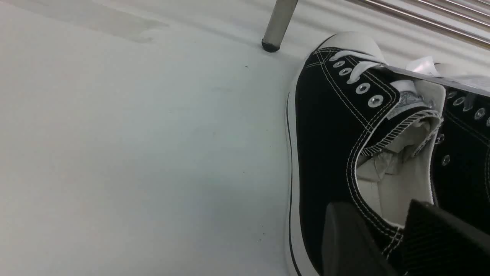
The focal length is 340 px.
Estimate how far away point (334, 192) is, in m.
0.203
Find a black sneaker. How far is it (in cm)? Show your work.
Position in the image: (365, 119)
Edge pixels: (291, 154), (430, 154)
Span in the image = 430 - 291 = 139 px
Real span: about 9.8 cm
Distance = focal length * real span / span in the image = 340 * 9.8 / 139 = 24.0 cm
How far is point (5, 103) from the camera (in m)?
0.237
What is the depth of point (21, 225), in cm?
18.6
